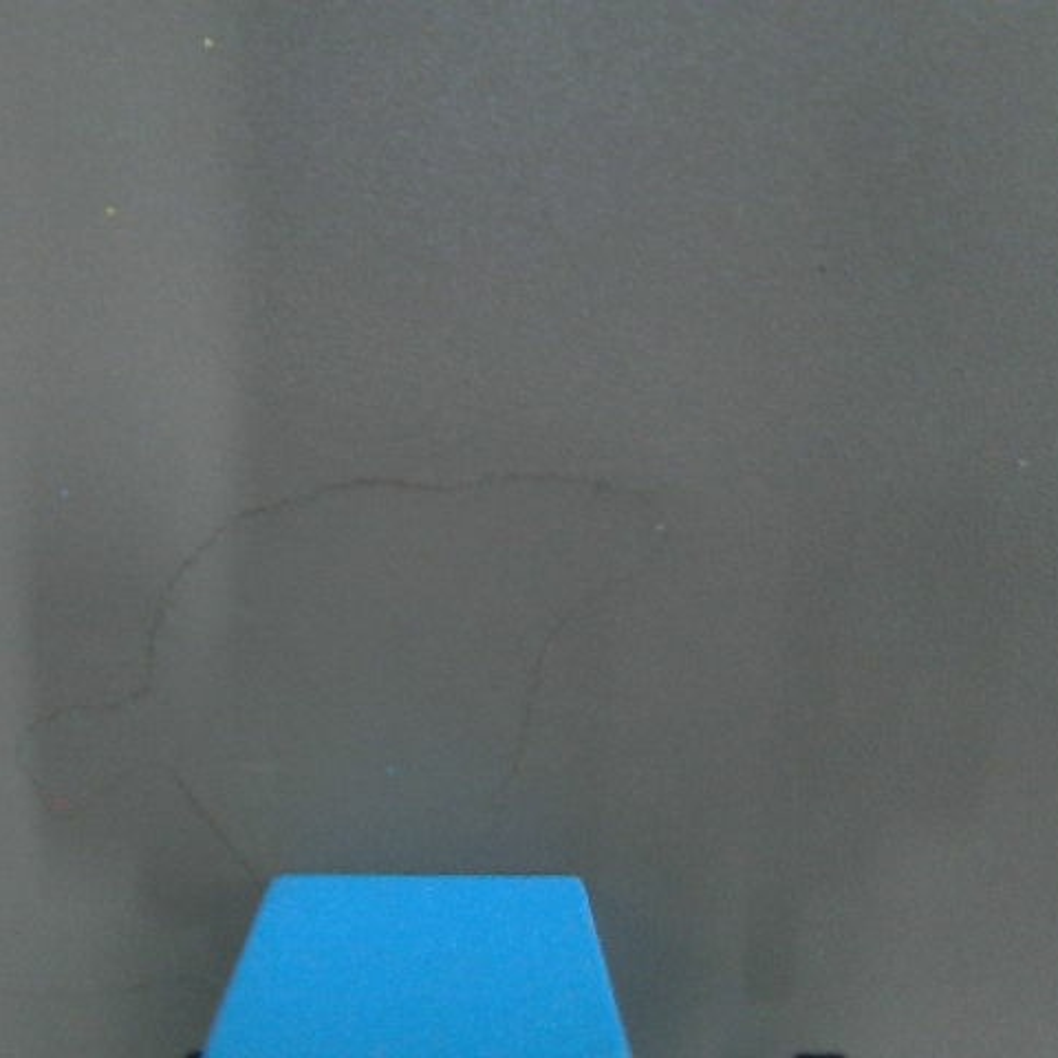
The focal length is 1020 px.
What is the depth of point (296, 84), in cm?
15.3
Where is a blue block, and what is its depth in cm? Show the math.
Position in the image: (360, 968)
Edge pixels: (236, 966), (605, 966)
Size in pixels = 605 - 236 = 369 px
Physical size: about 4.8 cm
Depth = focal length * physical size / size in pixels = 1020 * 4.8 / 369 = 13.3 cm
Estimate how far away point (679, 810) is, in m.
0.164
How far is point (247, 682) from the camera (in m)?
0.164
